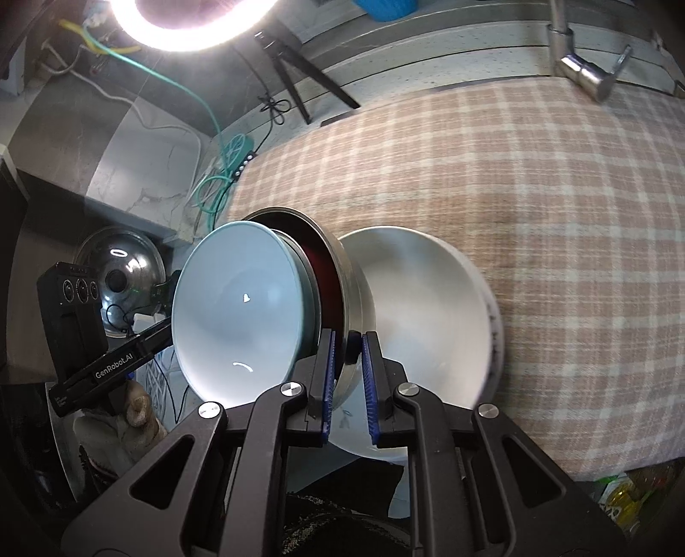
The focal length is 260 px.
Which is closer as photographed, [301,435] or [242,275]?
[301,435]

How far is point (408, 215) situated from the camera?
0.827 ft

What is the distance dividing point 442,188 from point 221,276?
8.31 inches

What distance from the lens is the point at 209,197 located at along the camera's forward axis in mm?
601

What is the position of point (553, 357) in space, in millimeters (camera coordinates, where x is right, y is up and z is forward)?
(165, -68, 150)

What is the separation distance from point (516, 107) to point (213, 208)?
621mm

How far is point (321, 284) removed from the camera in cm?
13.8

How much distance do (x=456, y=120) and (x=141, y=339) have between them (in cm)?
35.9

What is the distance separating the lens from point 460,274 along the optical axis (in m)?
0.164

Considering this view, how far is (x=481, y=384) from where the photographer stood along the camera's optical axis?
5.43 inches

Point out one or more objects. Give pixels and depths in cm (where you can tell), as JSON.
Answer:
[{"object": "red bowl", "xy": [320, 278], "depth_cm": 14.0}, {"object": "pot lid", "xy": [123, 275], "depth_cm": 52.0}, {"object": "checked cloth", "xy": [535, 192], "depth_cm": 18.5}, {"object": "pale teal bowl", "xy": [239, 308], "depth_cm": 15.8}, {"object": "steel bowl", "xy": [349, 296], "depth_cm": 12.3}, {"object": "white floral bowl", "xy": [424, 308]}]

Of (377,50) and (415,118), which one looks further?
(377,50)

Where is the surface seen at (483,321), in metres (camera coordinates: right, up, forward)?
(0.088, -0.031, 0.148)

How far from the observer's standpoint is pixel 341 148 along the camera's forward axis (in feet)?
1.086

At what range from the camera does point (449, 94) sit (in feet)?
0.853

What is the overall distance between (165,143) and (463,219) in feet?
2.305

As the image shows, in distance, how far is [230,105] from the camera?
504mm

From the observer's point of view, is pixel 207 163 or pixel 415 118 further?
pixel 207 163
